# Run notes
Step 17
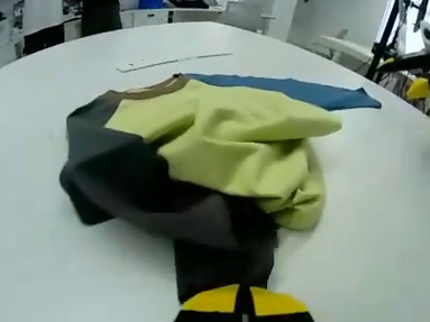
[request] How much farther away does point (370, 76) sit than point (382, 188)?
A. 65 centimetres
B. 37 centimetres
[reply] A.
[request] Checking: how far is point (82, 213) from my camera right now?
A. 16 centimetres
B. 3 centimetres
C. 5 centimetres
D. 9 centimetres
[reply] A.
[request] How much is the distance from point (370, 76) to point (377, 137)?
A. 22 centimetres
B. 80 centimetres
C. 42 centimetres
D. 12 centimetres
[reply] B.
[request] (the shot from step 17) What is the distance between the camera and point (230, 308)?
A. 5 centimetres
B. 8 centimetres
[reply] B.
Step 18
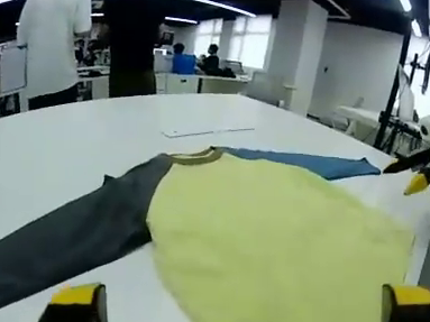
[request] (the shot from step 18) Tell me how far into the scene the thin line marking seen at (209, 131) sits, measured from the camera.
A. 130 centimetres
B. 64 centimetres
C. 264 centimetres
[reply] B.
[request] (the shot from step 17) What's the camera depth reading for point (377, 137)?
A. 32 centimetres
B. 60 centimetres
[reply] A.
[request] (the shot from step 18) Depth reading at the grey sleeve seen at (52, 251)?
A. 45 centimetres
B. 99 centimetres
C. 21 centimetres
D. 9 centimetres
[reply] C.
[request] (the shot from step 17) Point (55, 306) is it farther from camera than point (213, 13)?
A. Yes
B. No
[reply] B.
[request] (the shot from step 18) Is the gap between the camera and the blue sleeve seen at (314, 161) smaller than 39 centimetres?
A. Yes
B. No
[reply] B.
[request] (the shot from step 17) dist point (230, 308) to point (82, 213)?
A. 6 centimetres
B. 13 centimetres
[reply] B.
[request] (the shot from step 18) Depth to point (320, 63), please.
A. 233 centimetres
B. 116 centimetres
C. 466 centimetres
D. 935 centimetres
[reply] C.
